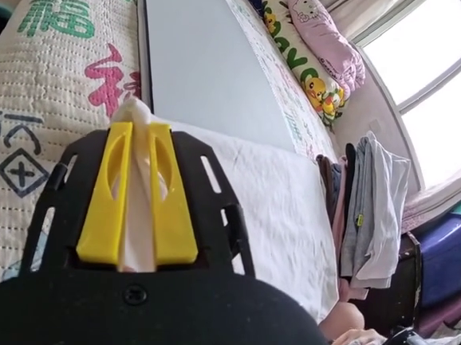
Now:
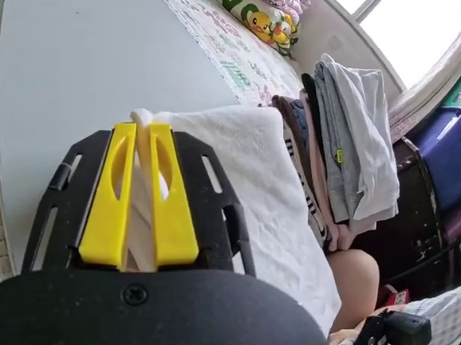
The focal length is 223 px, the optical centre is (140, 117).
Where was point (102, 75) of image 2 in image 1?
[218, 89]
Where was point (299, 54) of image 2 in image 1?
[339, 128]
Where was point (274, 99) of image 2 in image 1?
[318, 157]
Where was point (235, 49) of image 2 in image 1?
[294, 105]
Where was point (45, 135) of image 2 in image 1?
[186, 117]
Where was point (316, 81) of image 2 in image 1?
[357, 153]
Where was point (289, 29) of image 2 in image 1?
[338, 103]
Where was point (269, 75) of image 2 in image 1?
[314, 137]
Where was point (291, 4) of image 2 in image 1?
[347, 79]
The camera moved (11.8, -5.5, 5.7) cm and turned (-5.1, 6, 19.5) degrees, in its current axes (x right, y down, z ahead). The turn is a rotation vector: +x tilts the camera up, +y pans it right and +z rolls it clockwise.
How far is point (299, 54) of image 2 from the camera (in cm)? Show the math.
Match in image 1: (339, 128)
Lens distortion: too large to triangulate
Depth by eye ≈ 143.5 cm
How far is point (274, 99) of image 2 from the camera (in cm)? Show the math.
Match in image 1: (318, 157)
Lens distortion: too large to triangulate
Depth by eye ≈ 54.1 cm
